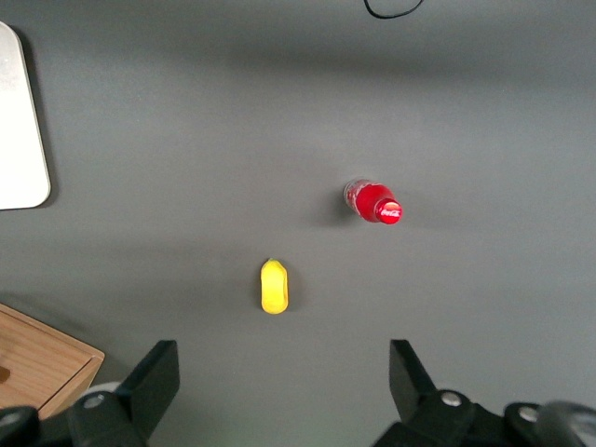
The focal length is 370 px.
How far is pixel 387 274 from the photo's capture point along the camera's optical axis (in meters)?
0.631

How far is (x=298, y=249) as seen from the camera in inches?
24.16

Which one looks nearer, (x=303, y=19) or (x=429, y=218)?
(x=303, y=19)

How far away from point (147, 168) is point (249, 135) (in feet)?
0.542

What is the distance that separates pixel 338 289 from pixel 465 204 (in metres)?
0.253

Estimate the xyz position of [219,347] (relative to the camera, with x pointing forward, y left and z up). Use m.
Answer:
(0.643, 0.147, -0.221)

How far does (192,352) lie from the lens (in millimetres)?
645

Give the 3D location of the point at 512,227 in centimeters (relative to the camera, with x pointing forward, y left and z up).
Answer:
(62.6, -35.2, -1.2)

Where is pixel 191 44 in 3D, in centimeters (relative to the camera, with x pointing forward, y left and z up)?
(54.3, 16.4, 25.8)

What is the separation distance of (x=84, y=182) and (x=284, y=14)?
396 mm

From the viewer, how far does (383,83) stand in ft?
1.873

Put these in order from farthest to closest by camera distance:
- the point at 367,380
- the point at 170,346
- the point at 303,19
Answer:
the point at 367,380 > the point at 303,19 > the point at 170,346

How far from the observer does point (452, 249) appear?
0.627 m

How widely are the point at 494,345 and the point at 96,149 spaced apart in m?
0.750

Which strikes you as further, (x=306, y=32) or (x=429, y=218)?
(x=429, y=218)

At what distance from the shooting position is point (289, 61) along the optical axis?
21.92 inches

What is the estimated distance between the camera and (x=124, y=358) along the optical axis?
0.644 meters

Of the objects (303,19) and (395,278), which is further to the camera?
(395,278)

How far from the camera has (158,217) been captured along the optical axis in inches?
23.25

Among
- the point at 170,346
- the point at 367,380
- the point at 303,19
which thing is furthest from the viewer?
the point at 367,380

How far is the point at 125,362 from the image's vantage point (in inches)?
25.69

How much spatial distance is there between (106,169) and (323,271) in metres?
0.378

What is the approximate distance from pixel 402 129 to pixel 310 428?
0.557m
